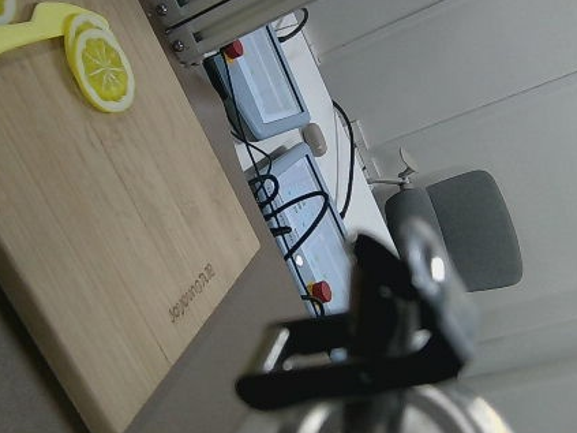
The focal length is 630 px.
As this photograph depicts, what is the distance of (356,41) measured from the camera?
2402 millimetres

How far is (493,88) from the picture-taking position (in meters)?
2.306

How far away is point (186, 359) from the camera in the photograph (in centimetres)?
44.7

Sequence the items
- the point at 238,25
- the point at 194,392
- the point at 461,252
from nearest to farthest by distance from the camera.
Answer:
the point at 194,392, the point at 238,25, the point at 461,252

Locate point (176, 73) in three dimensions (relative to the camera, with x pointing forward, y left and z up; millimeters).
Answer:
(535, 96, 122)

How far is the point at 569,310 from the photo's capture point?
2.513m

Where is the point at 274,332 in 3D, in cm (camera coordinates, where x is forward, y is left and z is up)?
(24.6, 0.5, -4.4)

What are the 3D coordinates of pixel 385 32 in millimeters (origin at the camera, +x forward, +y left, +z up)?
(2353, -368, 699)

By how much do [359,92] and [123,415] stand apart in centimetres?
223.4

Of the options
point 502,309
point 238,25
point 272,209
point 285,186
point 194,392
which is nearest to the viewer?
point 194,392

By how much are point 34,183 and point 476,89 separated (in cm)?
219.9

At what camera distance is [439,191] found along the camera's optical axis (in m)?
2.339

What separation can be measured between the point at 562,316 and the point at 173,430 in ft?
7.979

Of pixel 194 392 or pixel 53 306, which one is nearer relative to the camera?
pixel 53 306

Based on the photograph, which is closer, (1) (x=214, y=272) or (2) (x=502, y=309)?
(1) (x=214, y=272)

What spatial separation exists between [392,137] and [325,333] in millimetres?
2329

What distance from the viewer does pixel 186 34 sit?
0.536 m

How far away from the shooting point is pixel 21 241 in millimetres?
329

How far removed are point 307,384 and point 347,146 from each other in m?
1.063

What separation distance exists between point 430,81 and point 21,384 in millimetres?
2237

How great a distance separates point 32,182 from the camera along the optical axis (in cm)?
34.6

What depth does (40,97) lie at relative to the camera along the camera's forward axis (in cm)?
37.0

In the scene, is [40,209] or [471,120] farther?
[471,120]
